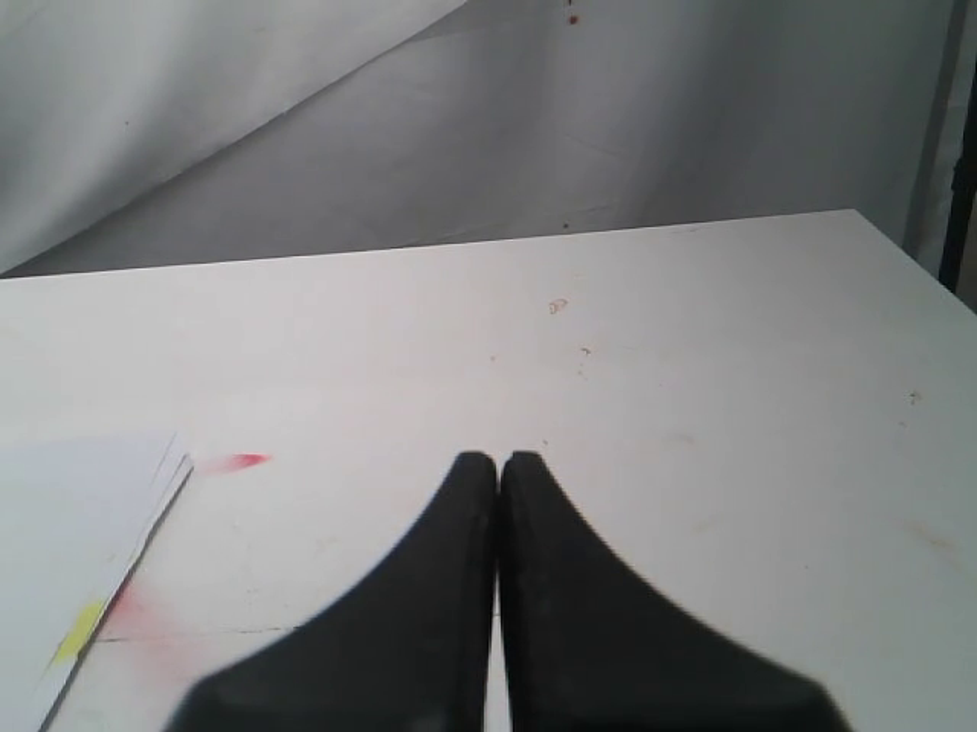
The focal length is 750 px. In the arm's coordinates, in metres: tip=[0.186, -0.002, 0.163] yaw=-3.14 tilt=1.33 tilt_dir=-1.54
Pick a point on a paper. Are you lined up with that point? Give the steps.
Paper: pixel (69, 526)
Spot straight below the gripper: below the image
Offset right in the image ~ -0.236 m
Offset up in the image ~ 0.195 m
Image right, in the arm's axes = (cos(yaw), sin(yaw)) = (cos(-3.14), sin(-3.14)) = (-1.000, -0.002)
Image up, in the arm's axes = (-sin(yaw), cos(yaw)) = (0.002, -1.000)
Move = offset right * image right + offset up * image up = -0.236 * (-1.000, -0.002) + 0.195 * (0.002, -1.000) = (0.236, -0.195) m
New position = tip + move = (0.186, -0.002) + (0.236, -0.195) = (0.422, -0.197) m
Length of the move = sqrt(0.236**2 + (-0.195)**2) = 0.306 m
Lined up (within 0.02 m)? 0.306 >= 0.02, so no
